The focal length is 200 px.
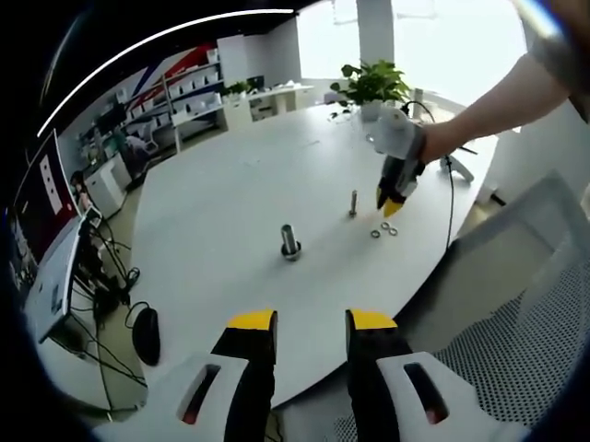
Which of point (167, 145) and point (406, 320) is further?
point (167, 145)

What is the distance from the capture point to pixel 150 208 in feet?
1.650

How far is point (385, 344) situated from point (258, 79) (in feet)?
13.420

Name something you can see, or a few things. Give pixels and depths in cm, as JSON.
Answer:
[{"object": "white table", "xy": [241, 185], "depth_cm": 51.6}]

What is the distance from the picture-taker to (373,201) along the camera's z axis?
42.2cm

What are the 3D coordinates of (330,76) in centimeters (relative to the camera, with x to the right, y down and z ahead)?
(41.2, -277.7, 288.5)

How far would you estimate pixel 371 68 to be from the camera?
0.726m

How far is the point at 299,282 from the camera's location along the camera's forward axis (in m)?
0.299

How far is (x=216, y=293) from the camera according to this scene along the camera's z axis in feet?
0.951

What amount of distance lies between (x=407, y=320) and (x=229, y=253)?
0.329 m

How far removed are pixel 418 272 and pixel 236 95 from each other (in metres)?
3.451

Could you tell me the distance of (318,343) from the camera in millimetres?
227

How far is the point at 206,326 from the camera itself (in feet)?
0.811

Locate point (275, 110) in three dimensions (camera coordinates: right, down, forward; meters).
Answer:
(-0.656, -2.255, 3.331)

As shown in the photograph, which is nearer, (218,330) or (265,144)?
(218,330)

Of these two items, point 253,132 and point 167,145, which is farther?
point 167,145

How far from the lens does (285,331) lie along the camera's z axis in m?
0.243

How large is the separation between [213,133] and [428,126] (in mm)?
4629
